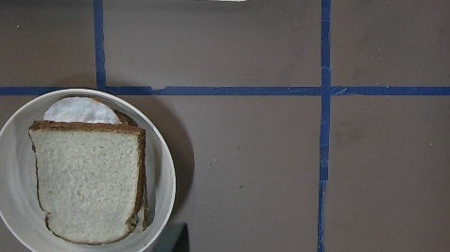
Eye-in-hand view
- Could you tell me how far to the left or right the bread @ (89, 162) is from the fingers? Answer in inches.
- 8.5 in to the left
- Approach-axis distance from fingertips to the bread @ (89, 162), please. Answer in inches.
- approx. 11.2 in
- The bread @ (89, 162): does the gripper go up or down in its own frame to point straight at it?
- down
